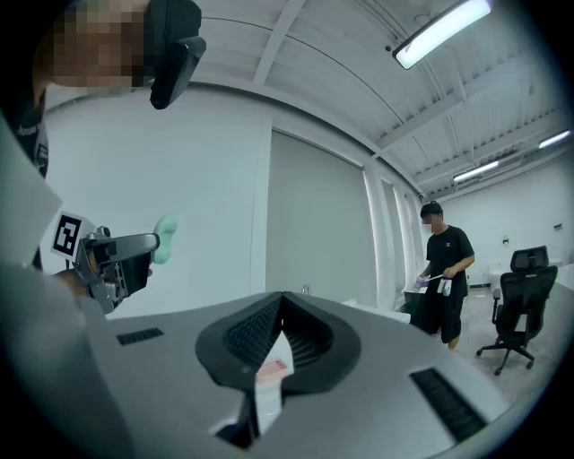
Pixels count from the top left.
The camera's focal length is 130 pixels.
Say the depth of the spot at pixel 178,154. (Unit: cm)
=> Estimated at 70.2 cm.
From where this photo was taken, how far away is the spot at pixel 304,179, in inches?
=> The spot at pixel 304,179 sits about 51.4 in away.
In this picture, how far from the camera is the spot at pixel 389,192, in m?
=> The spot at pixel 389,192 sits about 2.093 m away.
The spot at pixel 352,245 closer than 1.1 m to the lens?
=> No.
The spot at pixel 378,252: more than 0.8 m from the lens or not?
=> Yes.
